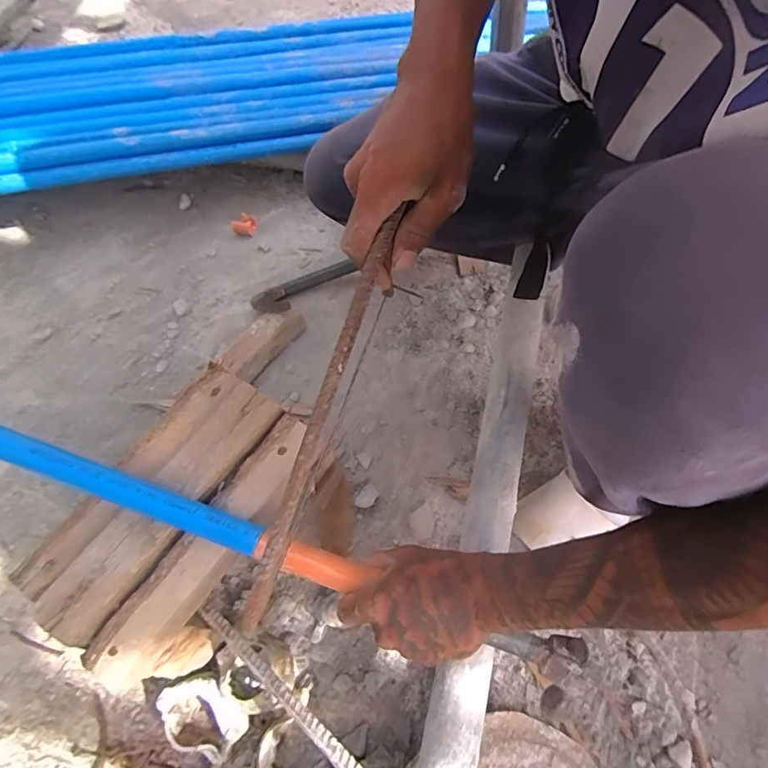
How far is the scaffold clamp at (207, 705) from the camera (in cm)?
47.7
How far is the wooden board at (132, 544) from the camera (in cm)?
43.9
